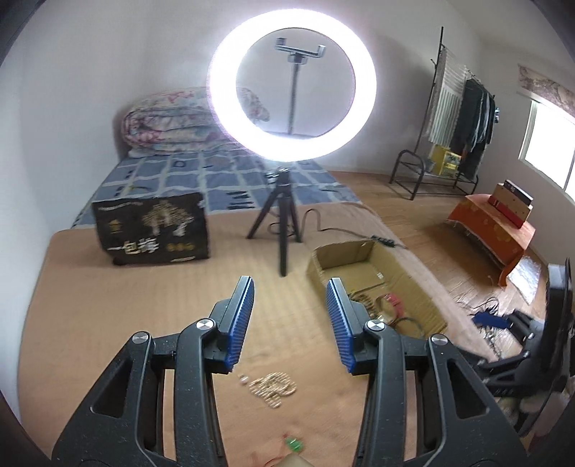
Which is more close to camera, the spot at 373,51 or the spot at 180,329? The spot at 180,329
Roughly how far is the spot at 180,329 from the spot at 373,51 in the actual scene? 2128 mm
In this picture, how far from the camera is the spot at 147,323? 283 mm
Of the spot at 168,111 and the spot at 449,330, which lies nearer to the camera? The spot at 449,330
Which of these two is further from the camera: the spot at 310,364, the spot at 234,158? The spot at 234,158
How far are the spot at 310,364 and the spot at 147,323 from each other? 268 mm
